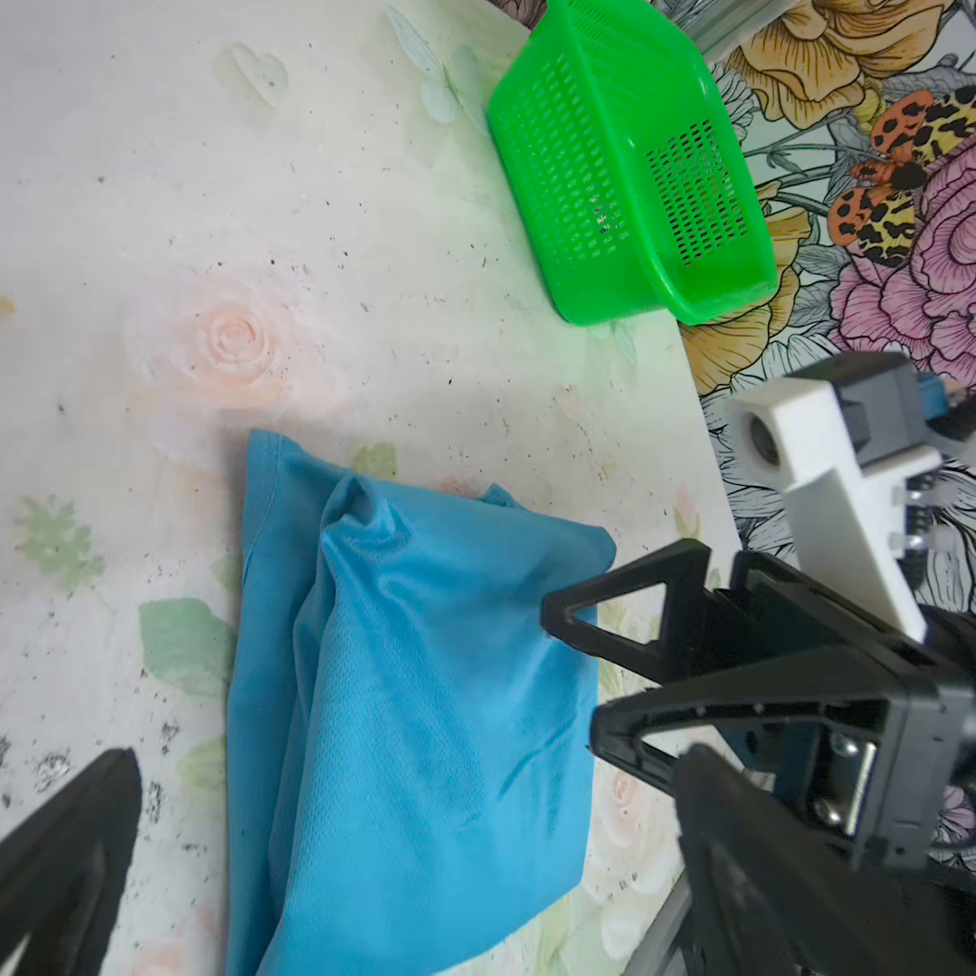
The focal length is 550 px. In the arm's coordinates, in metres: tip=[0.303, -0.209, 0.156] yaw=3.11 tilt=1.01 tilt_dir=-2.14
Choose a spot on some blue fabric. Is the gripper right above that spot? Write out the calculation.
Blue fabric: at (410, 706)
Going straight down, the gripper lands at: (149, 734)
Error right in the image ≈ 0.078 m
Error up in the image ≈ 0.008 m
Image right, in the arm's axes = (cos(yaw), sin(yaw)) = (cos(3.11), sin(3.11)) = (-1.000, 0.032)
Image up, in the arm's axes = (-sin(yaw), cos(yaw)) = (-0.032, -1.000)
Move = error right × image right + error up × image up = 0.078 × (-1.000, 0.032) + 0.008 × (-0.032, -1.000) = (-0.078, -0.006) m
New position = tip + move = (0.303, -0.209) + (-0.078, -0.006) = (0.225, -0.215) m
Distance to move = √((-0.078)² + (-0.006)²) = 0.078 m
Lined up (within 0.02 m)? 0.078 ≥ 0.02, so no
